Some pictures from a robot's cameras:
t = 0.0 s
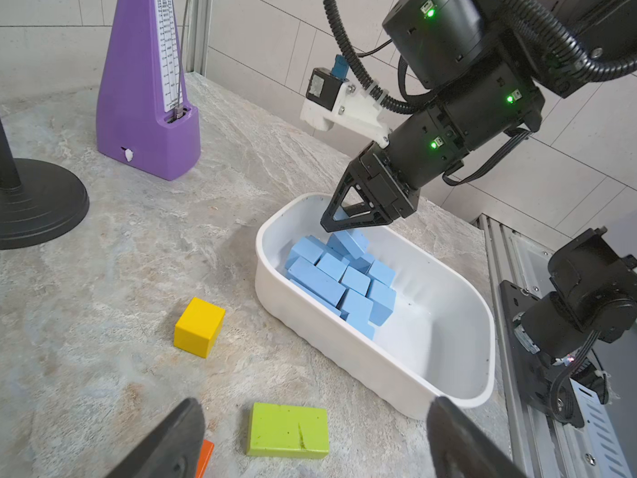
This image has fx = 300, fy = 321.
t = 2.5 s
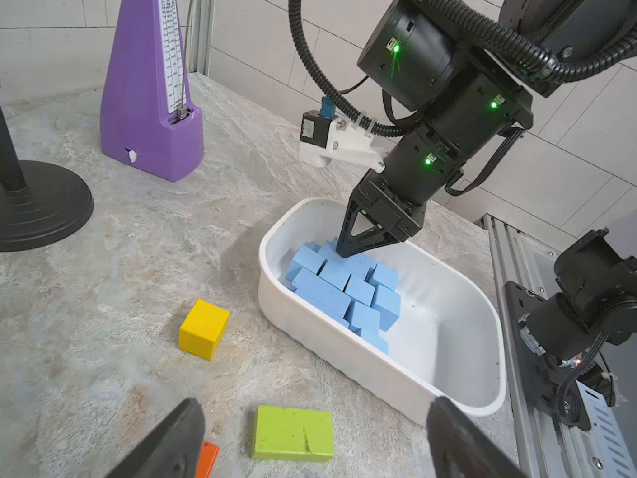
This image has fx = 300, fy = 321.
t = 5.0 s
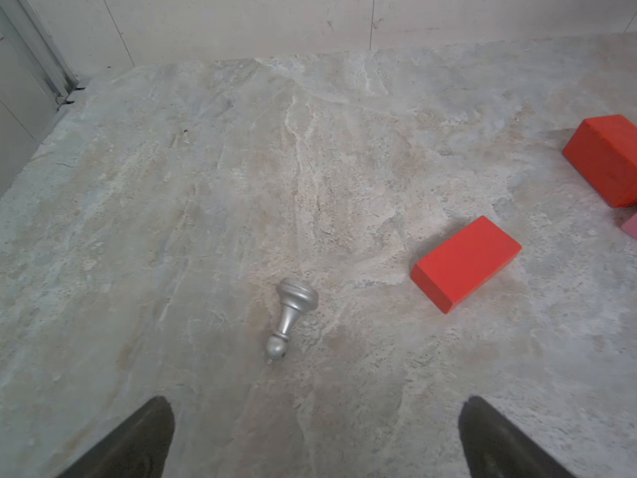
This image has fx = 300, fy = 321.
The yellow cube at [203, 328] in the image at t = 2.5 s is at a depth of 23.7 cm.
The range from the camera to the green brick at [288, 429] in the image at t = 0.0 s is 22.2 cm.
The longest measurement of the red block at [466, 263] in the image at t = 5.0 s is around 6.0 cm.
